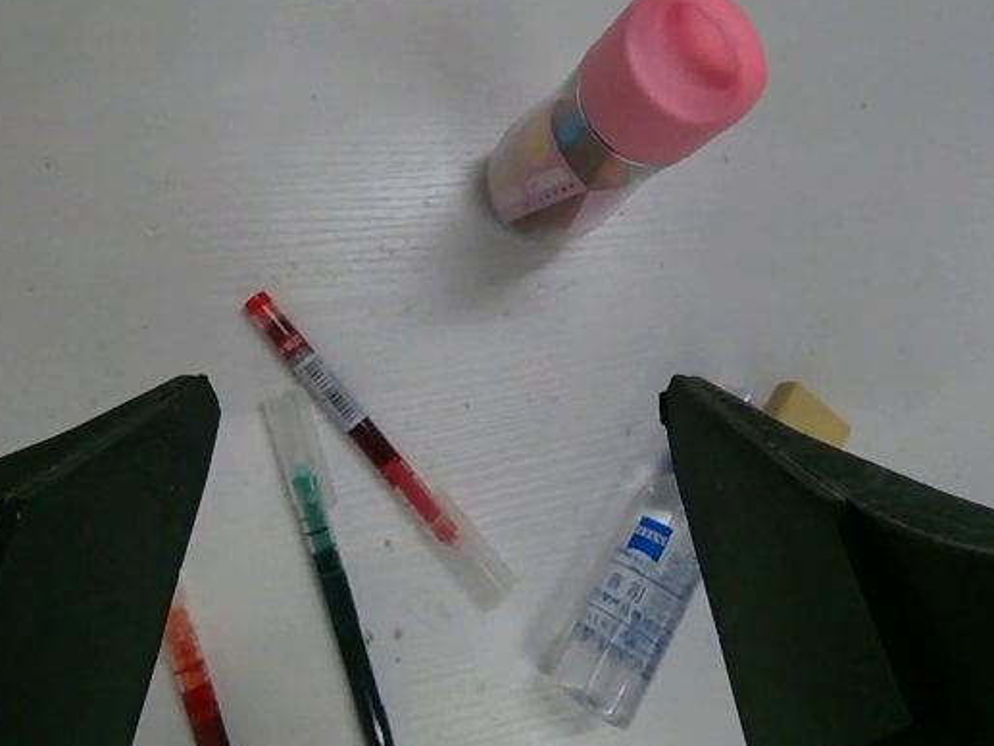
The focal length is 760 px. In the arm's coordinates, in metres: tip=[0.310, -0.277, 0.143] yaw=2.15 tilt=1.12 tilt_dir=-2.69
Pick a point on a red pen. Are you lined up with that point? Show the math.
Red pen: pixel (473, 562)
Where the gripper would land if it went straight down: (358, 426)
Gap right in the picture ≈ 0.045 m
Gap up in the picture ≈ -0.048 m
Picture right, in the arm's axes = (cos(yaw), sin(yaw)) = (cos(2.15), sin(2.15)) = (-0.547, 0.837)
Picture up, in the arm's axes = (-sin(yaw), cos(yaw)) = (-0.837, -0.547)
Move = gap right × picture right + gap up × picture up = 0.045 × (-0.547, 0.837) + (-0.048) × (-0.837, -0.547) = (0.016, 0.064) m
New position = tip + move = (0.310, -0.277) + (0.016, 0.064) = (0.326, -0.213) m
Length of the move = √(0.016² + 0.064²) = 0.066 m
Lined up (within 0.02 m)? 0.066 ≥ 0.02, so no
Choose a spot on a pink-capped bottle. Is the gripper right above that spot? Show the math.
Pink-capped bottle: pixel (675, 72)
Where the gripper would land if it went straight down: (358, 426)
Gap right in the picture ≈ 0.060 m
Gap up in the picture ≈ 0.080 m
Picture right, in the arm's axes = (cos(yaw), sin(yaw)) = (cos(2.15), sin(2.15)) = (-0.547, 0.837)
Picture up, in the arm's axes = (-sin(yaw), cos(yaw)) = (-0.837, -0.547)
Move = gap right × picture right + gap up × picture up = 0.060 × (-0.547, 0.837) + 0.080 × (-0.837, -0.547) = (-0.100, 0.006) m
New position = tip + move = (0.310, -0.277) + (-0.100, 0.006) = (0.210, -0.271) m
Length of the move = √((-0.100)² + 0.006²) = 0.100 m
Lined up (within 0.02 m)? 0.100 ≥ 0.02, so no
